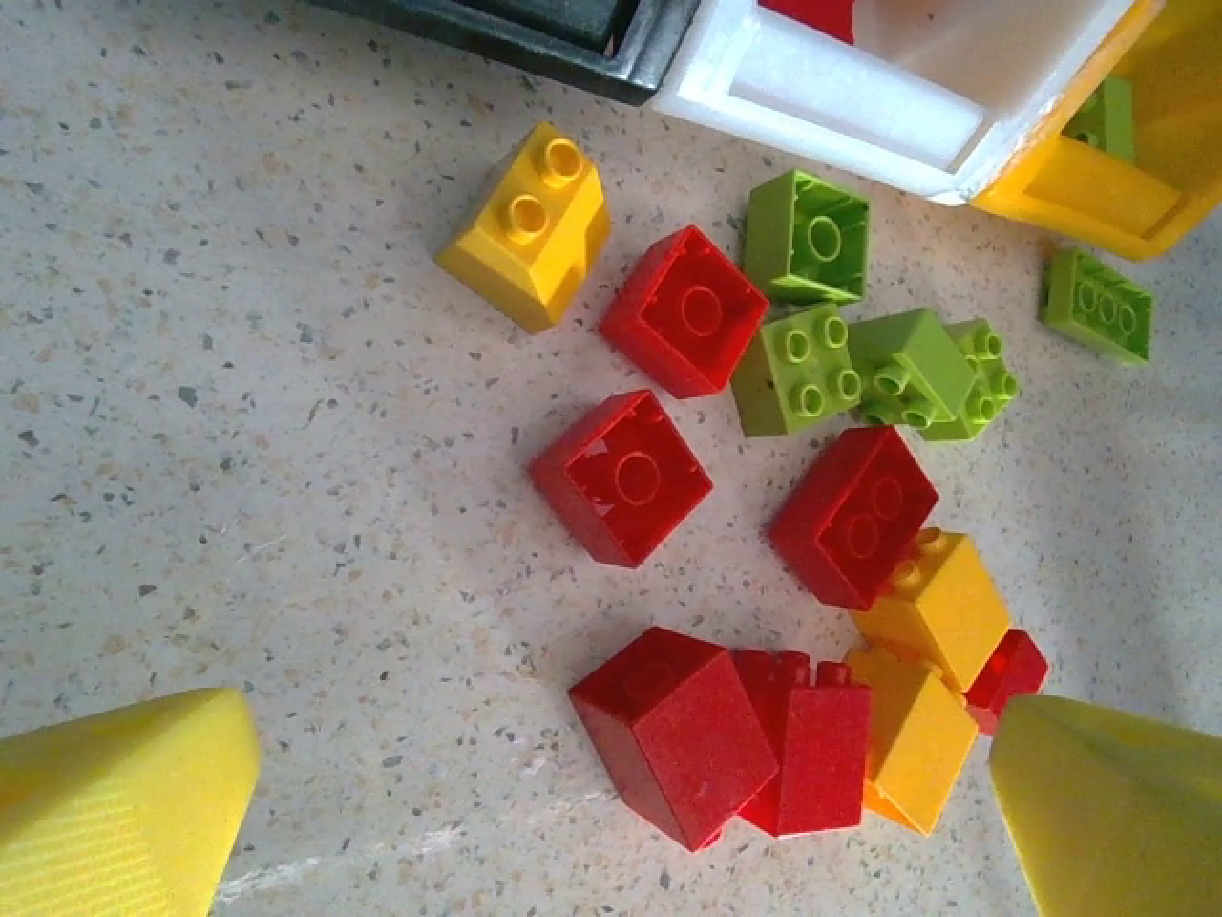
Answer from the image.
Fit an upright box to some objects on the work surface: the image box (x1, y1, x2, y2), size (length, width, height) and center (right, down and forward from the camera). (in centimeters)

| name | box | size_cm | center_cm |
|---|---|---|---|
| yellow toy brick | [435, 122, 609, 332] | [3.3, 3.1, 3.3] | [-1.9, -5.2, 17.4] |

